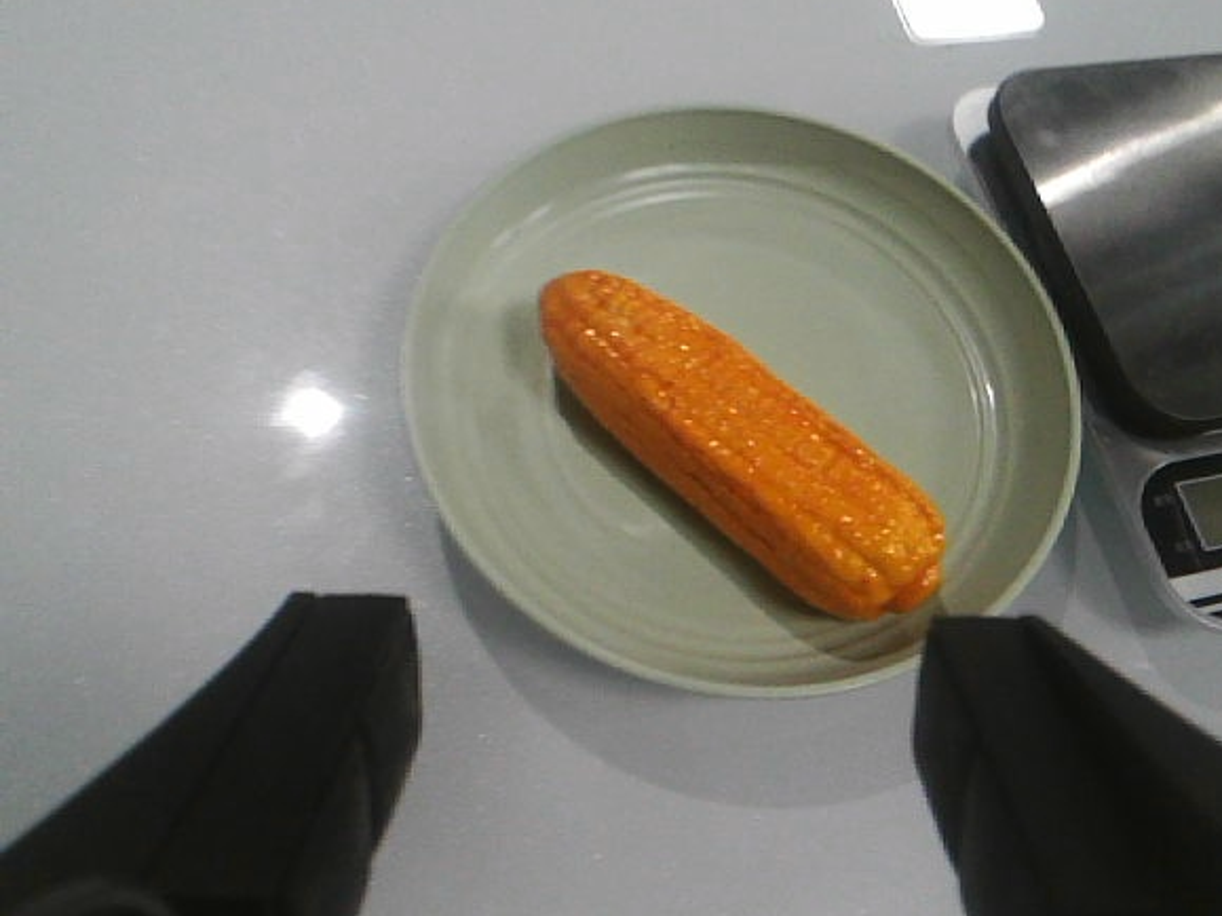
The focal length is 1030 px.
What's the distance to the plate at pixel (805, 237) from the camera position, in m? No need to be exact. 0.35 metres.
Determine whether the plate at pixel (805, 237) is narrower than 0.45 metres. Yes
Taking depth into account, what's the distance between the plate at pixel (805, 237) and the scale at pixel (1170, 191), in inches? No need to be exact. ~5 inches
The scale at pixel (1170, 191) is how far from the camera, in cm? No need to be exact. Estimated at 34 centimetres.
